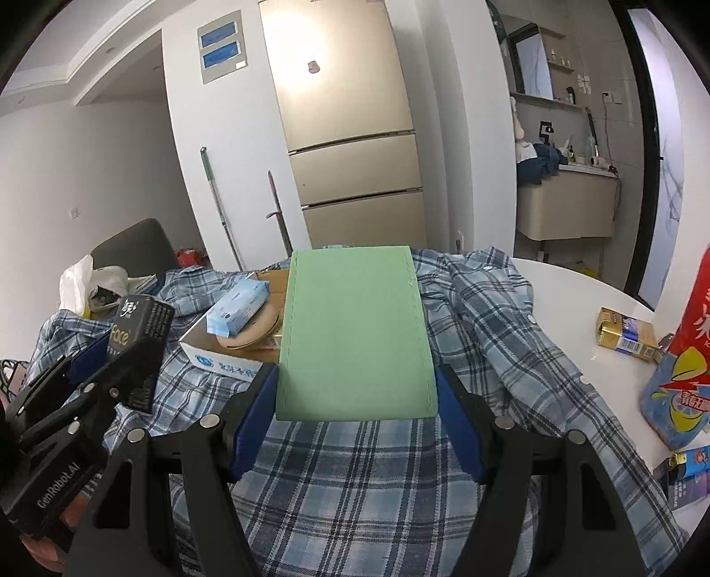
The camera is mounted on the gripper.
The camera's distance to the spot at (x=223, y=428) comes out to 7.0 cm.
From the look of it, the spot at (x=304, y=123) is 92.6 cm from the camera.
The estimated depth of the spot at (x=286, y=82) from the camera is 82.8 cm.
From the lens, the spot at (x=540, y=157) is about 93.9 cm away.
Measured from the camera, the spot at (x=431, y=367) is 11.4 cm away.
